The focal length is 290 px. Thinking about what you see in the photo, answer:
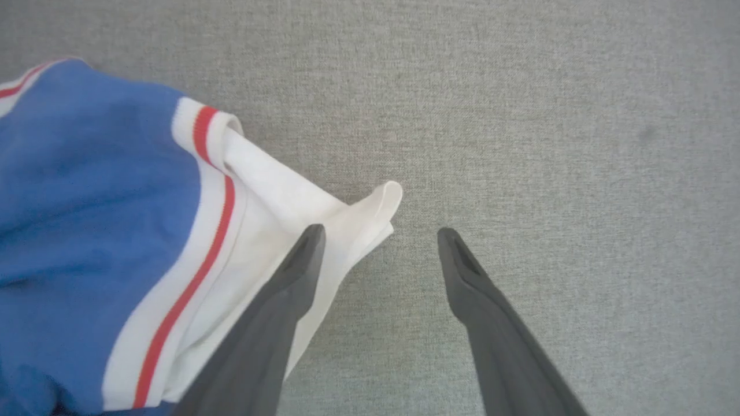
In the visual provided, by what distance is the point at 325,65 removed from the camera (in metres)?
0.132

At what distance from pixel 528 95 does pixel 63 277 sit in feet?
0.727

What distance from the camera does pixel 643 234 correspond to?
14.8cm

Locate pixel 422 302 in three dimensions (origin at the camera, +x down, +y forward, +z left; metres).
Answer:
(0.046, 0.136, -0.025)

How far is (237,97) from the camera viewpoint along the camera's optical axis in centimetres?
12.8

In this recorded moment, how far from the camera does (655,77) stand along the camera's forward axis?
14.9cm

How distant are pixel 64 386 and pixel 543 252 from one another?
207mm

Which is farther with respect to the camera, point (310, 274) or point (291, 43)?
point (291, 43)

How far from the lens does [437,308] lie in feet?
0.447

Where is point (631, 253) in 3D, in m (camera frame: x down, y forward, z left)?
(0.025, 0.147, -0.137)

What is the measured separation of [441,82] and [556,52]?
0.063m

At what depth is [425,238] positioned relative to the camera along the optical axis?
0.442 feet

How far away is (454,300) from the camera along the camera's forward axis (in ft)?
0.278

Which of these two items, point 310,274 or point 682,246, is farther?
point 682,246

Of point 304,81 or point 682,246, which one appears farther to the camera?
point 682,246

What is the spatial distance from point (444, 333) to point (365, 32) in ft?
0.487

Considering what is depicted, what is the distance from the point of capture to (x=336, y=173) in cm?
13.1

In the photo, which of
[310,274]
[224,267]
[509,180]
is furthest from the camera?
[509,180]

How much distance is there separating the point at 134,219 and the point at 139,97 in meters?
0.055

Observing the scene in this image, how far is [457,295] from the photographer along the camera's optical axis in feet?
0.273

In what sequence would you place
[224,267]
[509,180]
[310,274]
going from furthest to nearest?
[509,180], [224,267], [310,274]

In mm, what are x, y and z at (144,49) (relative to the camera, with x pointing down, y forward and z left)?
(-72, 126, 104)
